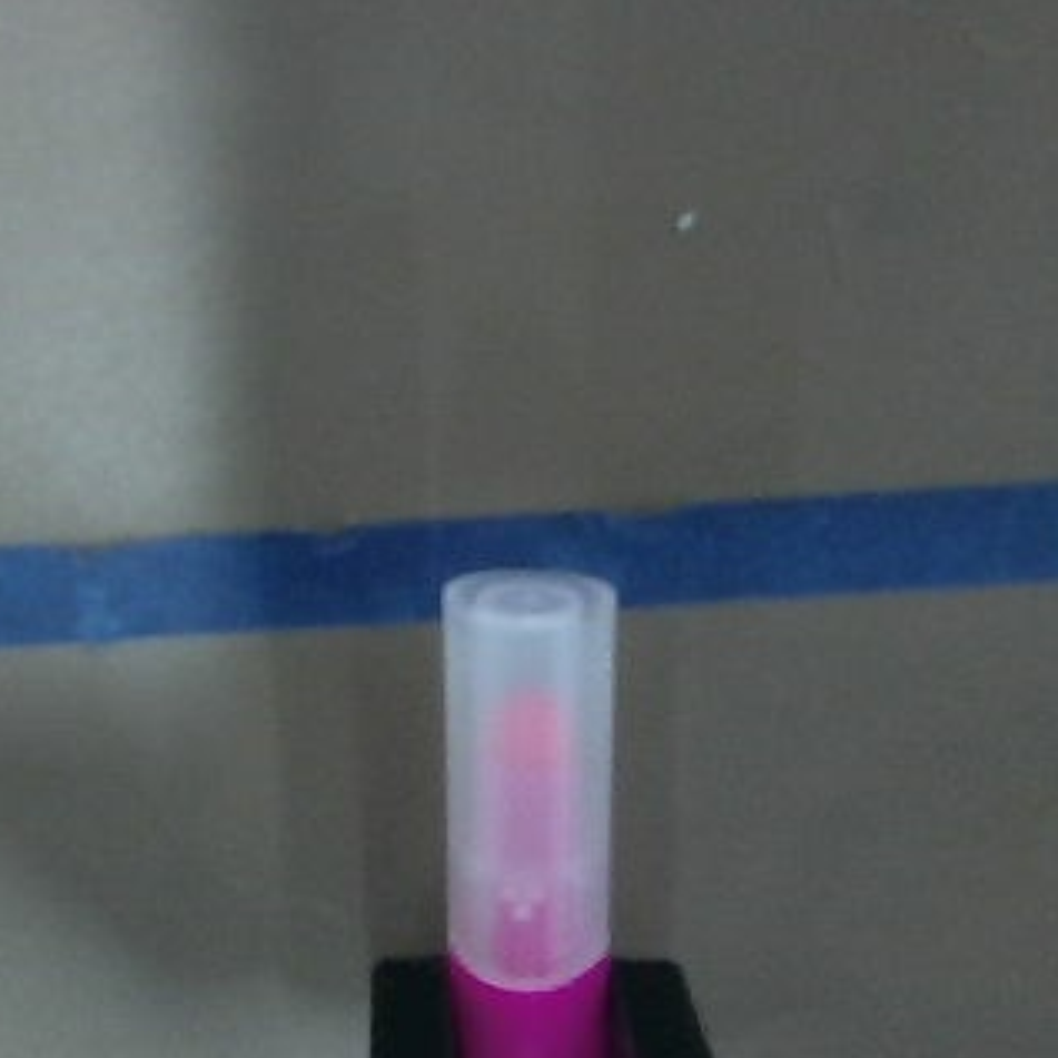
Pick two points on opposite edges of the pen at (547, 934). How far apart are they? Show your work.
True size ~ 1.5 cm
Edges: (448, 934), (605, 934)
Apparent size = 605 - 448 = 157 px
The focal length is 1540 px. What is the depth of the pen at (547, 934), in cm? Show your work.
Depth = focal length * true size / apparent size = 1540 * 1.5 / 157 = 14.7 cm
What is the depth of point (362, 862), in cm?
15.8
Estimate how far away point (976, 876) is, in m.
0.159
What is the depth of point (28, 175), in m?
0.141
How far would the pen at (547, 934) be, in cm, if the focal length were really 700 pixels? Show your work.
Depth = focal length * true size / apparent size = 700 * 1.5 / 157 = 6.7 cm
